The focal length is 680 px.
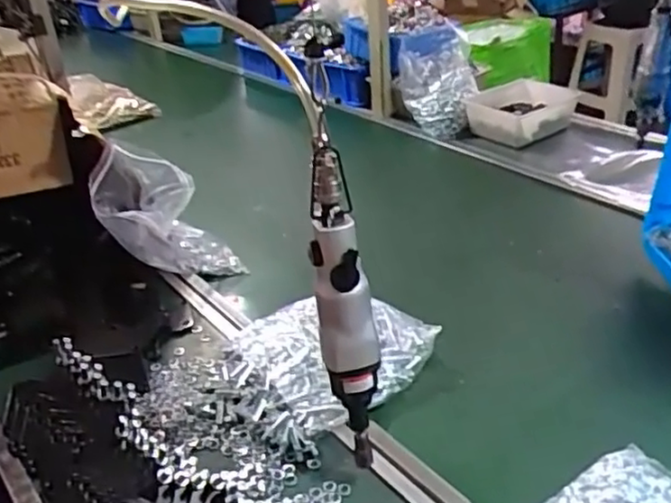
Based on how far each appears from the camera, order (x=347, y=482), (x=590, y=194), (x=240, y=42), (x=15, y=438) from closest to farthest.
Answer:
(x=347, y=482), (x=15, y=438), (x=590, y=194), (x=240, y=42)

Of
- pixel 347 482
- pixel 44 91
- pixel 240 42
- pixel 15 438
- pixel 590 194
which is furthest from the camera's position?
pixel 240 42

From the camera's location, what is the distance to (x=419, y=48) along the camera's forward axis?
1.488 m

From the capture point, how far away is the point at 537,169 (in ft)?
3.969

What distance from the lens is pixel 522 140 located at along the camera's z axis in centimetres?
131.3

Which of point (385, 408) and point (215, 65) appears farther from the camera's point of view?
point (215, 65)

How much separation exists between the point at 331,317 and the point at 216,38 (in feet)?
6.207

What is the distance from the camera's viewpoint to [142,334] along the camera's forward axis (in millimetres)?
924

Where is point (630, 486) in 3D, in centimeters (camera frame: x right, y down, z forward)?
(25.5, 20.3, 58.7)

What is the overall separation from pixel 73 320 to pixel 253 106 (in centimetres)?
87.8

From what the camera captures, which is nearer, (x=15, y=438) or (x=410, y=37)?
(x=15, y=438)

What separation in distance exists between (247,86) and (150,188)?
2.924 ft

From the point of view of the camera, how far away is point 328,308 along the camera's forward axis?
0.552 metres

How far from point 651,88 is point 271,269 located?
3.422 ft

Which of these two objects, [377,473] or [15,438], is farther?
[15,438]

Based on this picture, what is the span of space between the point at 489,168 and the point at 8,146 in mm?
814

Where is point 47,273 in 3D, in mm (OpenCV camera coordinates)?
(-422, 32, 994)

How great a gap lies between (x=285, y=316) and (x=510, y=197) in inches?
24.66

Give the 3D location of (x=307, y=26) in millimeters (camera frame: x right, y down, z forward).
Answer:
(-72, -573, 1729)

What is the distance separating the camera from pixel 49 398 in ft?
2.494

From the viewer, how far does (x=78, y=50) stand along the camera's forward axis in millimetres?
2646

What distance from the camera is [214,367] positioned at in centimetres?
80.2

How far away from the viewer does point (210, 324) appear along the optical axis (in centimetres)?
88.9
